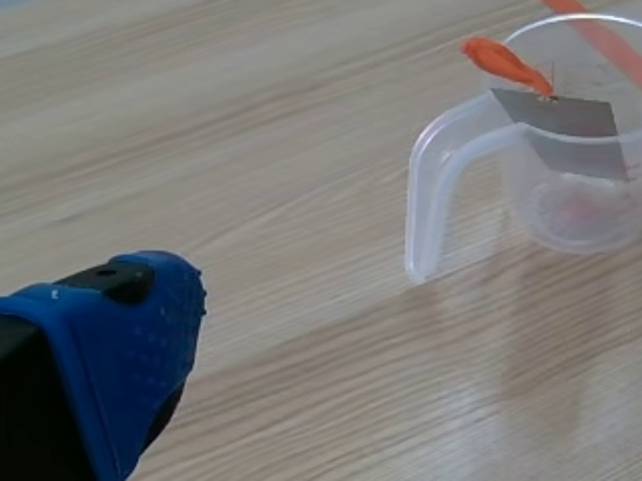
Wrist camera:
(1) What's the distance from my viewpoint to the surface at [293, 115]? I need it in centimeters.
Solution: approx. 48.9 cm
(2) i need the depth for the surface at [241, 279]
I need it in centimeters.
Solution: approx. 40.4 cm
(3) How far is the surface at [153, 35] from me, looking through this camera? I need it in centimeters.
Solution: approx. 57.2 cm
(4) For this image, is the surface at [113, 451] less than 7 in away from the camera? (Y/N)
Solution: Y
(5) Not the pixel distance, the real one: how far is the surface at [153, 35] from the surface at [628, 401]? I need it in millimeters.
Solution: approx. 408 mm
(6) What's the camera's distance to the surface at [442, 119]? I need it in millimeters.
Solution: approx. 335 mm
